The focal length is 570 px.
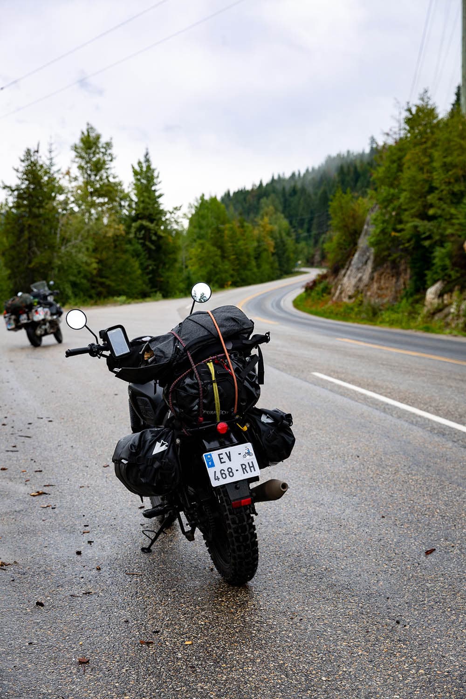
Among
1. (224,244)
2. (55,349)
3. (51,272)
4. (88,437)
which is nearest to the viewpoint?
(88,437)

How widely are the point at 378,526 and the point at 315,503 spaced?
530mm

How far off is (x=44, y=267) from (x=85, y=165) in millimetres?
17337

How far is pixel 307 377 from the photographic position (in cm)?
931

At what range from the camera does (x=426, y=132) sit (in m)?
22.8

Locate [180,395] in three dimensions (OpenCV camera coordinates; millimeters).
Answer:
(-263, 229, 2848)

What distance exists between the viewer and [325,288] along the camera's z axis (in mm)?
37406

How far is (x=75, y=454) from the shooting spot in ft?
17.7

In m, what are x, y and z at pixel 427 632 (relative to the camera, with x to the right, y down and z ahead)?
(0.87, 1.26, 2.56)

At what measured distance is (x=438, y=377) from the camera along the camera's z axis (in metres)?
9.12

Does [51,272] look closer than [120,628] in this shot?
No

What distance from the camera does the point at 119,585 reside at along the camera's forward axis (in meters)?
3.05

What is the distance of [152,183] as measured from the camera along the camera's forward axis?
182 feet

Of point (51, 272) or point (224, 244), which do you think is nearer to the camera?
point (51, 272)

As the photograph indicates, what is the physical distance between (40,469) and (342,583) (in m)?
2.98

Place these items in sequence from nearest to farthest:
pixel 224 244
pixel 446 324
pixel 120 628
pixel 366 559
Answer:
pixel 120 628
pixel 366 559
pixel 446 324
pixel 224 244

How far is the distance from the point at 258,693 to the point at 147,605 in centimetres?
85

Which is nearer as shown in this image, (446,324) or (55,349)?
(55,349)

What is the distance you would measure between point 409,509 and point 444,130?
19712mm

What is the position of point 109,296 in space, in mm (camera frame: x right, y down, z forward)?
(-10418, -4510, 48344)

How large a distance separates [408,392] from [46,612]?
6.19 metres

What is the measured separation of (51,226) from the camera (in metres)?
37.2

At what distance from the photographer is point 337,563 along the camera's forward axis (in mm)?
3219
